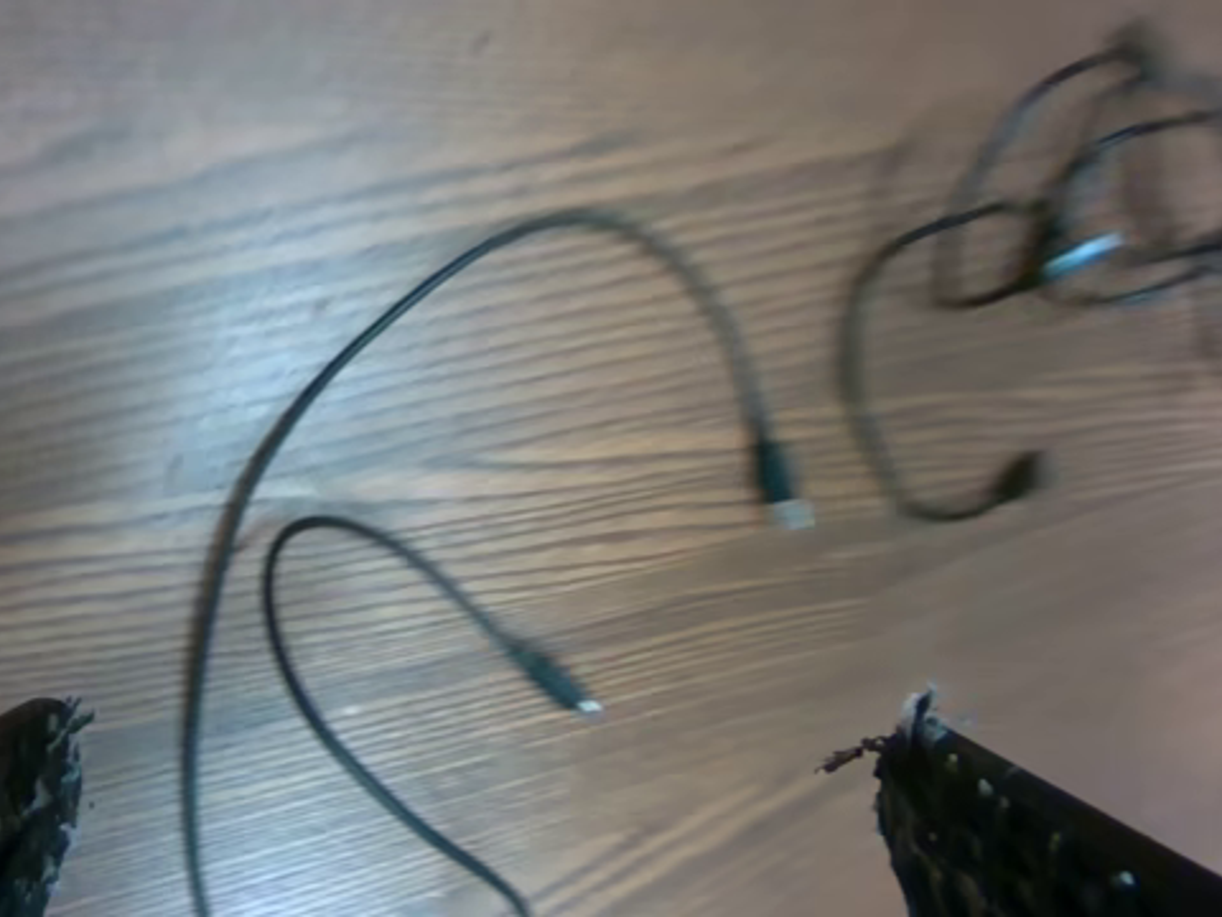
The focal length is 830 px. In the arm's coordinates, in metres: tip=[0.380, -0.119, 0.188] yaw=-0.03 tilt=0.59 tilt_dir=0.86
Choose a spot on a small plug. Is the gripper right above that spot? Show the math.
Small plug: pixel (775, 475)
Where the gripper would land: (258, 550)
Error right in the picture ≈ 0.221 m
Error up in the picture ≈ 0.026 m
Picture right, in the arm's axes = (cos(yaw), sin(yaw)) = (cos(-0.03), sin(-0.03)) = (1.000, -0.030)
Picture up, in the arm's axes = (-sin(yaw), cos(yaw)) = (0.030, 1.000)
Move = error right × picture right + error up × picture up = 0.221 × (1.000, -0.030) + 0.026 × (0.030, 1.000) = (0.222, 0.019) m
Goal = tip + move = (0.380, -0.119) + (0.222, 0.019) = (0.602, -0.100) m
Length of the move = √(0.222² + 0.019²) = 0.223 m
Lined up (within 0.02 m)? 0.223 ≥ 0.02, so no
